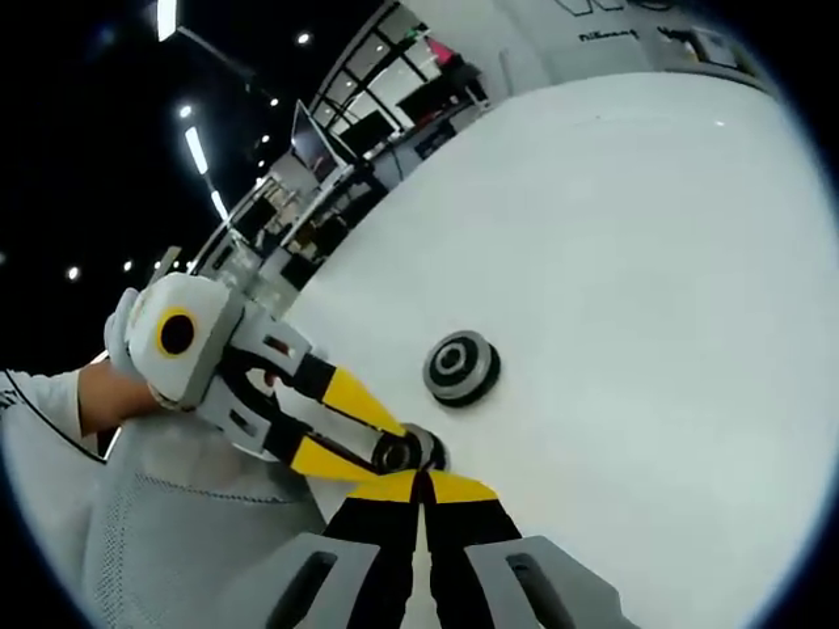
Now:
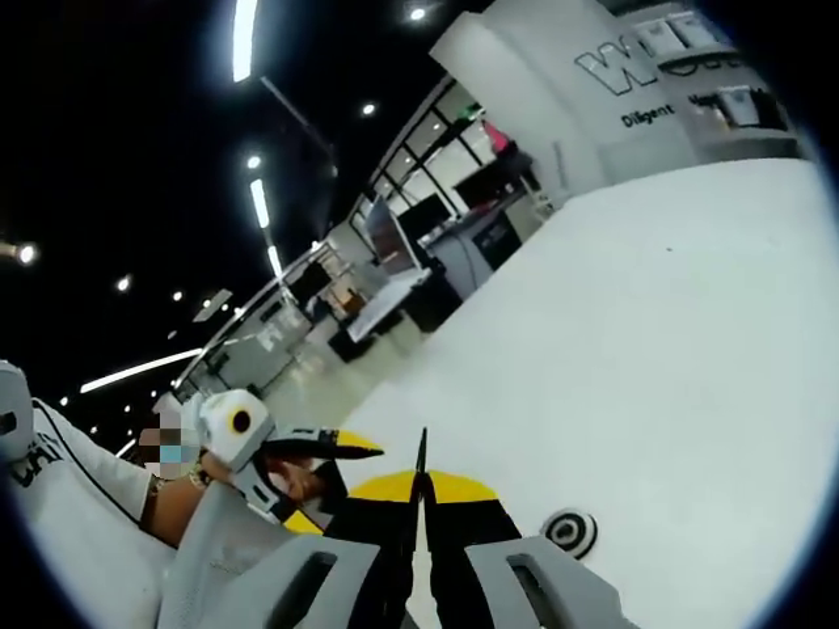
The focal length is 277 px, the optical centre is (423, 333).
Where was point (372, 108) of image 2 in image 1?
[308, 36]
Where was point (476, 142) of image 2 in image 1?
[423, 62]
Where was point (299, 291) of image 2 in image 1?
[247, 229]
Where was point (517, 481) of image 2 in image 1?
[413, 324]
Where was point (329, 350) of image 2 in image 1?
[283, 281]
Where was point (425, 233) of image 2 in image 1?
[367, 150]
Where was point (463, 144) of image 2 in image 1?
[408, 65]
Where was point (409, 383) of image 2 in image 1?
[332, 270]
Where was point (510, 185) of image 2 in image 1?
[455, 97]
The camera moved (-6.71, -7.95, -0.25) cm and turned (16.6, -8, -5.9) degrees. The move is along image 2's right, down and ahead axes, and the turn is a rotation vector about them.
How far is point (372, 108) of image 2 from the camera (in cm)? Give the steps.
Same point in image 1: (308, 36)
Lens distortion: too large to triangulate
Estimated depth ≈ 265.1 cm
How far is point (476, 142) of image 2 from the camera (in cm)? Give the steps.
Same point in image 1: (423, 62)
Lens distortion: too large to triangulate
Estimated depth ≈ 281.1 cm
